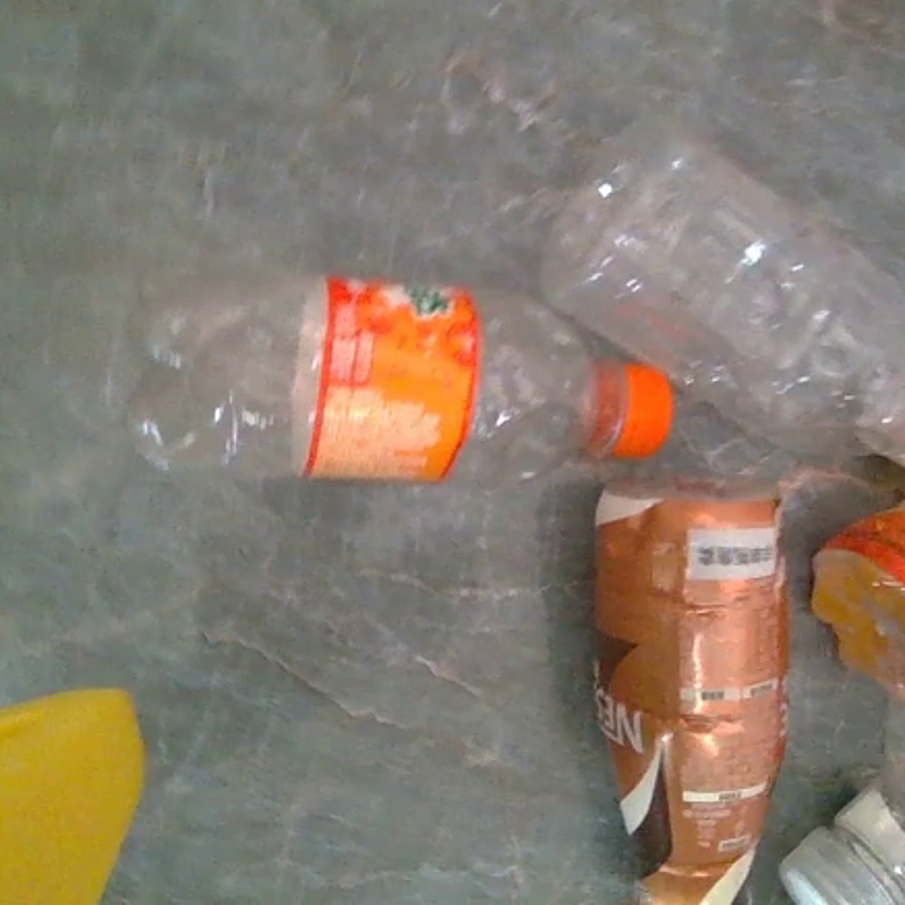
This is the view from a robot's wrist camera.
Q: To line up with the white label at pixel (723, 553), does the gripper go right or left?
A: right
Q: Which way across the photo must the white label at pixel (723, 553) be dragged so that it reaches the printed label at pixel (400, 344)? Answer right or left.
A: left
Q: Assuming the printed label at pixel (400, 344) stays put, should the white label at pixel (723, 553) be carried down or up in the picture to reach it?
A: up
